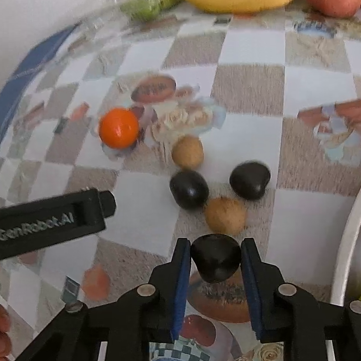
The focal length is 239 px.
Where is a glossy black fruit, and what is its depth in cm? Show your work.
Pixel: (215, 256)
Endpoints: (206, 234), (228, 278)
Span in the image = √((228 - 206)² + (278 - 234)²) = 49 px
Real span ≈ 2.6 cm
Depth = focal length × real span / span in the image = 239 × 2.6 / 49 = 12.7 cm
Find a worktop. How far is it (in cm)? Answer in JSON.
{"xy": [249, 45], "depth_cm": 22.1}
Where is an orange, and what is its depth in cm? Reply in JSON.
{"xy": [118, 128], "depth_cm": 18.5}
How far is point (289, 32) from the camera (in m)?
0.22
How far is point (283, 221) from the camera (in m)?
0.15
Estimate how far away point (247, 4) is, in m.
0.23
